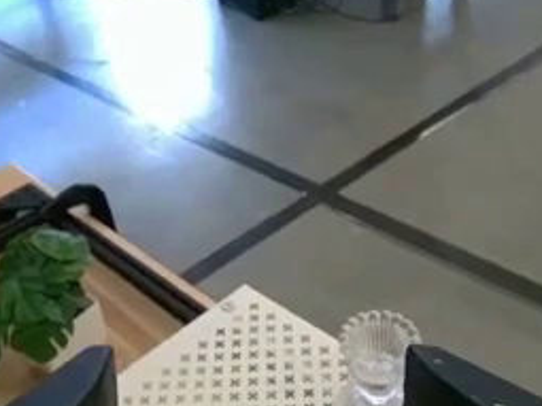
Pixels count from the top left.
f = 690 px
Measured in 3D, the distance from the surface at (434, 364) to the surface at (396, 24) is 3.45 m.
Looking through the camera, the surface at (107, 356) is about 0.10 m away.
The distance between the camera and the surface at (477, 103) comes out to 2.71 m.
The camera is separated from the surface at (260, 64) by 3.19 m.
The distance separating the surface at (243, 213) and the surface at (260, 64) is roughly 1.14 m.
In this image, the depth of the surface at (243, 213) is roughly 2.27 m.
